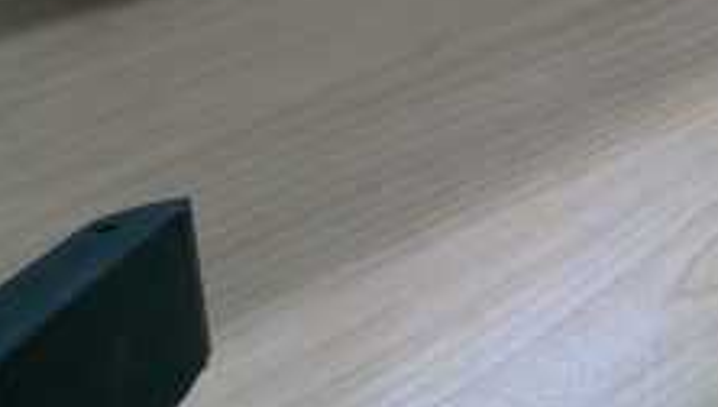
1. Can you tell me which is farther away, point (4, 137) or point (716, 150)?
point (4, 137)
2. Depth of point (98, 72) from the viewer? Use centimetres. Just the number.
35.6
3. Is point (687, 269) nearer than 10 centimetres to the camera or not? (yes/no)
no
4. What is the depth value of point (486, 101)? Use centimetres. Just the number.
30.1
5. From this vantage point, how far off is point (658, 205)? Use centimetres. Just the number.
24.1
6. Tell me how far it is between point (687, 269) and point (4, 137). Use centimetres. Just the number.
28.1
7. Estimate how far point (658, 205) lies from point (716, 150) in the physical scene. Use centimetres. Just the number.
4.3
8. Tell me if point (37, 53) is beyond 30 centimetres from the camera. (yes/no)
yes
